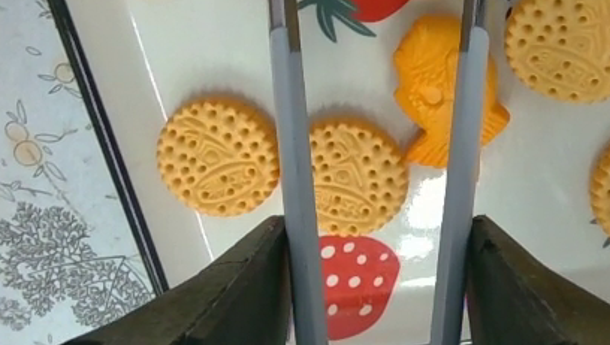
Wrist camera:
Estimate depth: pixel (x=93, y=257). 0.301 m
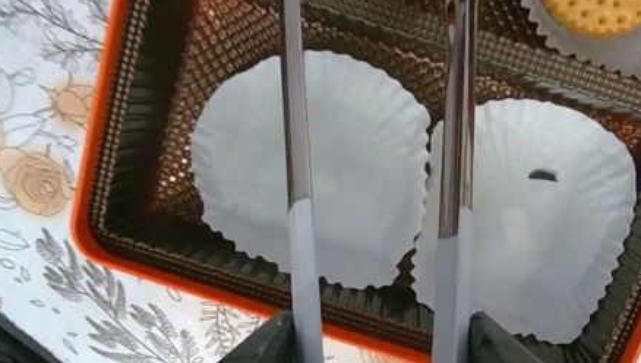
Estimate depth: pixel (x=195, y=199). 0.269 m
